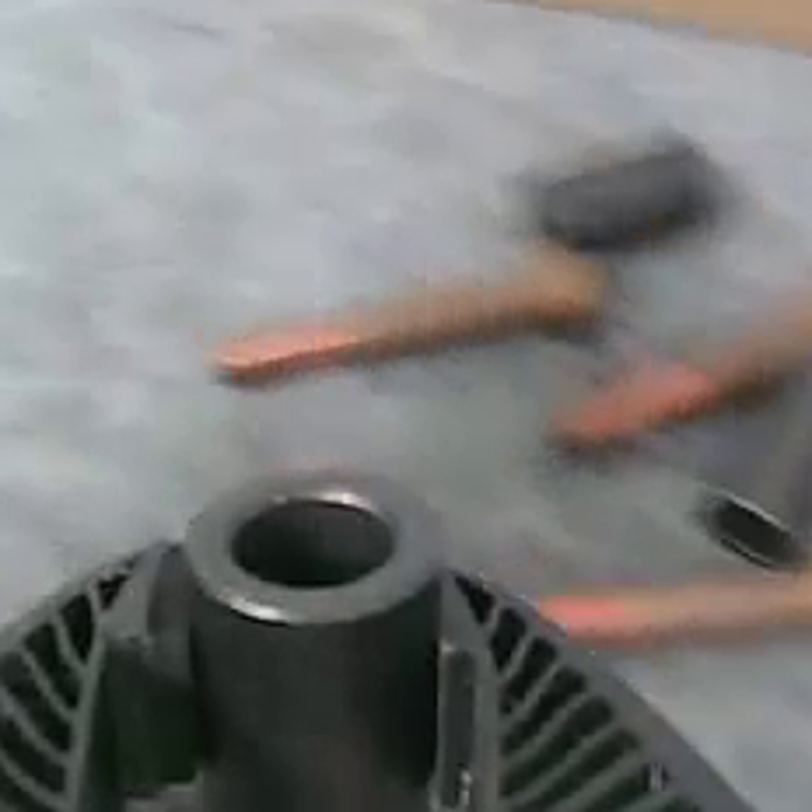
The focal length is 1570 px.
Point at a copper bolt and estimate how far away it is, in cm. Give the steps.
Position in the image: (561, 288)
Opposite edges: (222, 348), (608, 279)
Apparent size = sqrt((608 - 222)**2 + (348 - 279)**2) = 392 px
Real size ~ 7.4 cm
Depth = focal length * real size / apparent size = 1570 * 7.4 / 392 = 29.6 cm
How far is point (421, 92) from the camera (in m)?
0.343
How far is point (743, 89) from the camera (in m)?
0.335
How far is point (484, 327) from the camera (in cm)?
29.7
